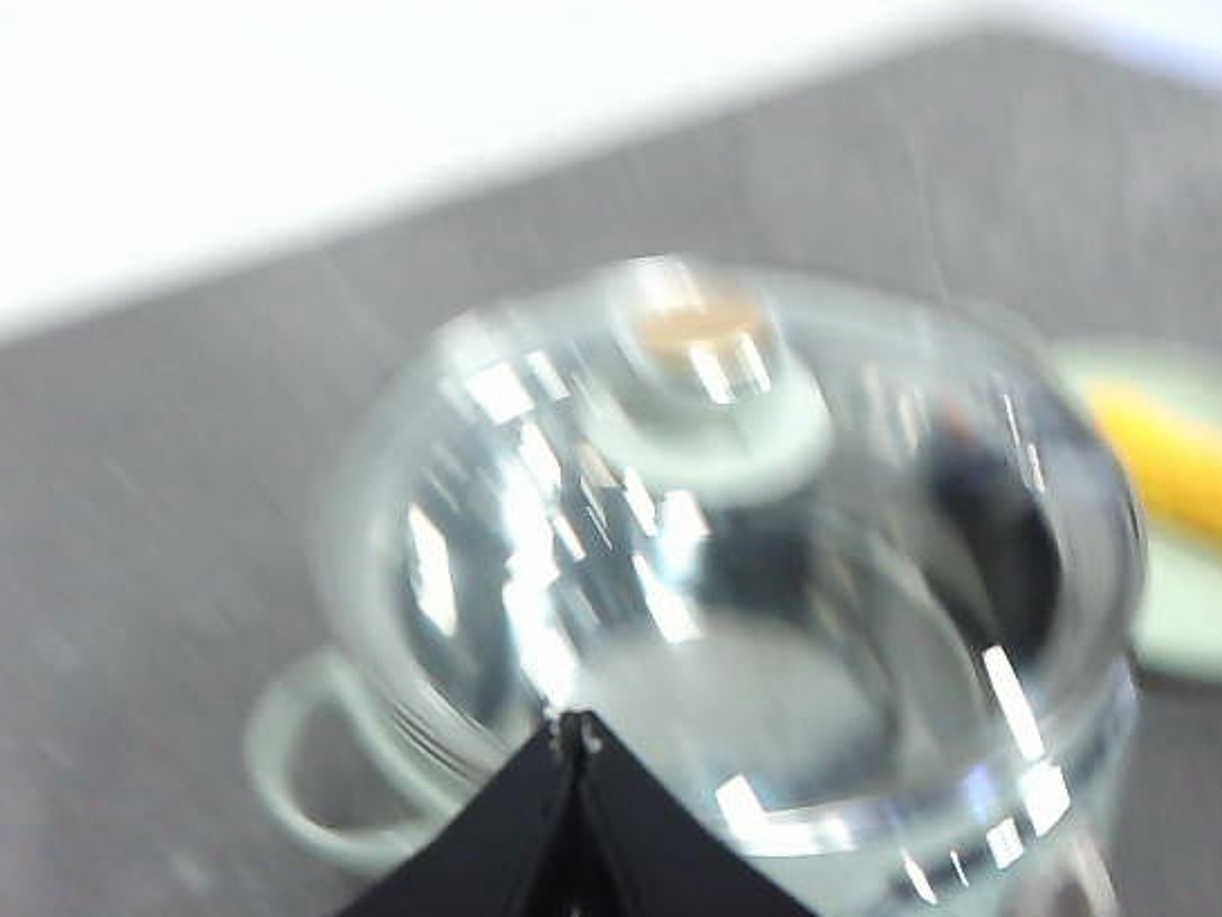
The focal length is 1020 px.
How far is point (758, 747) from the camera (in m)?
0.376
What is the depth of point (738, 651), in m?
0.403
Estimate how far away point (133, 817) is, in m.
0.400
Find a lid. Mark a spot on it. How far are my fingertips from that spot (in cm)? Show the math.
Where the fingertips would meet: pixel (572, 744), depth ≈ 13.3 cm
Lid: pixel (866, 599), depth ≈ 39.1 cm
Forward = object depth − fingertip depth = 39.1 − 13.3 = 25.8 cm
Right of the fingertips ≈ 11.3 cm
Down from the fingertips ≈ -0.4 cm
Total distance = √(forward² + right² + down²) = √(25.8² + 11.3² + (-0.4)²) = 28.2 cm
